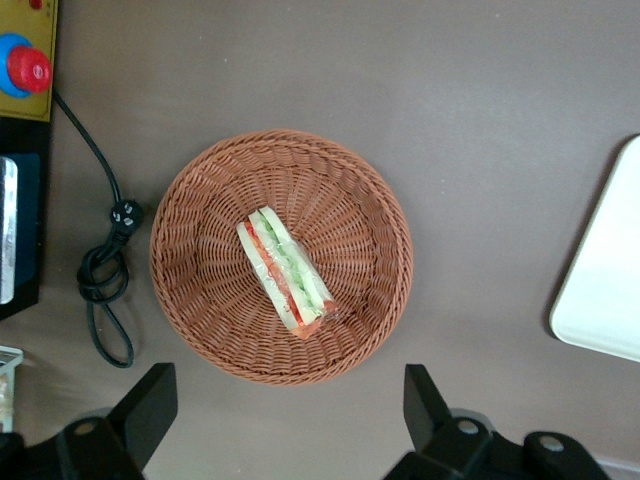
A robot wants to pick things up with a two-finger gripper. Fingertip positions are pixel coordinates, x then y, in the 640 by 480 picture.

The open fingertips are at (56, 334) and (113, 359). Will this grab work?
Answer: No

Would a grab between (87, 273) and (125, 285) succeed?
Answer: No

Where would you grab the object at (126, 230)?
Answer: [[100, 236], [121, 302]]

